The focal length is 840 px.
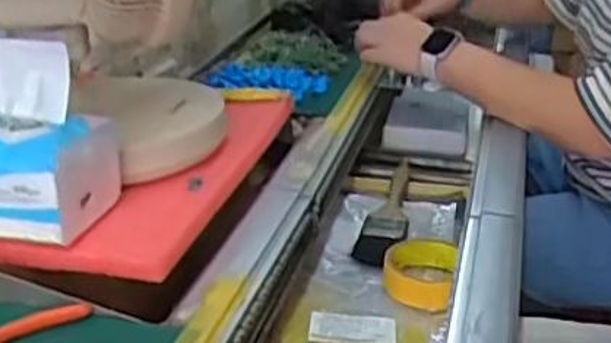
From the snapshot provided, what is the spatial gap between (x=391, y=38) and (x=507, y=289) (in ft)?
1.327

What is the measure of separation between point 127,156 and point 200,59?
598 mm

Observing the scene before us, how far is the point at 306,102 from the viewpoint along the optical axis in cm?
98.0

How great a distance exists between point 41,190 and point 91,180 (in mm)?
50

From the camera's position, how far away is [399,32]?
2.998 feet

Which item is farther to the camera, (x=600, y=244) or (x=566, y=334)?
(x=600, y=244)

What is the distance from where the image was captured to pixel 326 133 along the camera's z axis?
0.889 m

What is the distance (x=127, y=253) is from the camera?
61.0 cm

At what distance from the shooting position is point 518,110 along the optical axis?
1.027 m

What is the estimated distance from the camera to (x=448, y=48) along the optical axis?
2.993 ft

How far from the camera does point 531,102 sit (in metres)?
1.003

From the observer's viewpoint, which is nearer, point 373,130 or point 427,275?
point 427,275

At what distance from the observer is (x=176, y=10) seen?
2.332 ft

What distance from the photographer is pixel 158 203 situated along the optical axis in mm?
667

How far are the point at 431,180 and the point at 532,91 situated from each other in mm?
155

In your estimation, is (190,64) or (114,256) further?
(190,64)

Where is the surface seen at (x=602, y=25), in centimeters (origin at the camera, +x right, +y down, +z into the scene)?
(32.0, -15.8, 88.4)

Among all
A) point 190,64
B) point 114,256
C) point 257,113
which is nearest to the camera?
point 114,256

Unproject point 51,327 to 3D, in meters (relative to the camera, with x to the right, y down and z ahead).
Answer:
(-0.162, 0.101, 0.559)

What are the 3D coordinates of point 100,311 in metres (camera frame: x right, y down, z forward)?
(-0.137, 0.095, 0.581)

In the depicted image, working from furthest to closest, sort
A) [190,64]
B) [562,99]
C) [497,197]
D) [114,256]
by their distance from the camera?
[190,64] > [562,99] > [497,197] > [114,256]

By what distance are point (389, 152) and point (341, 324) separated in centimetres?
35.8

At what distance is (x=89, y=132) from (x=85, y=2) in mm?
126
